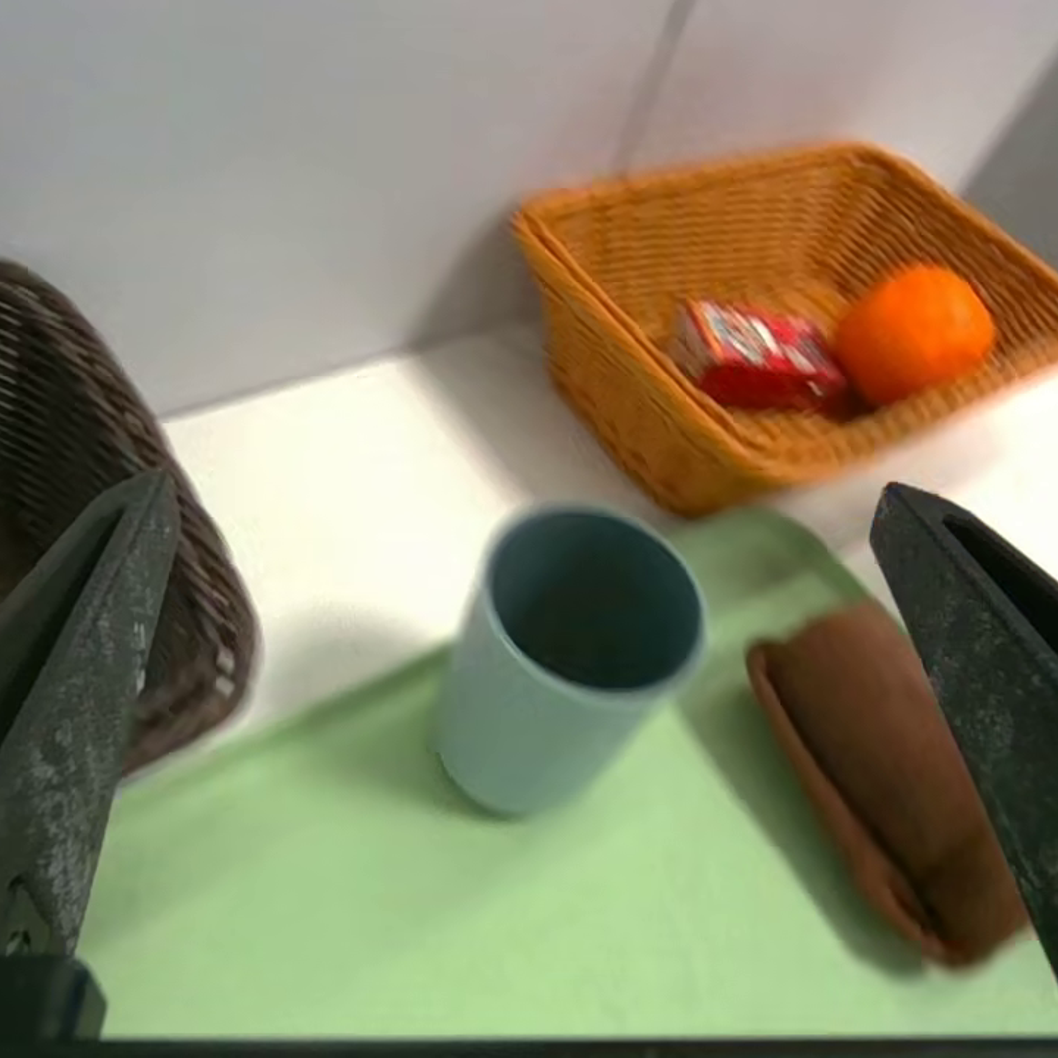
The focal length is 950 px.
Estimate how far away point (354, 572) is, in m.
0.412
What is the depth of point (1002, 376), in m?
0.446
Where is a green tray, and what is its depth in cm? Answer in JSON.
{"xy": [324, 905], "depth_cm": 32.1}
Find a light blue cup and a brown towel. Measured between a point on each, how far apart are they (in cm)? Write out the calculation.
Light blue cup: at (578, 648), depth ≈ 35.2 cm
Brown towel: at (839, 681), depth ≈ 35.1 cm
Offset across the image ≈ 9.8 cm
Depth offset = 35.2 - 35.1 = 0.1 cm
Straight-line distance = √(offset across the image² + depth offset²) = √(9.8² + 0.1²) = 9.8 cm
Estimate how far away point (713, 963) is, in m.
0.333
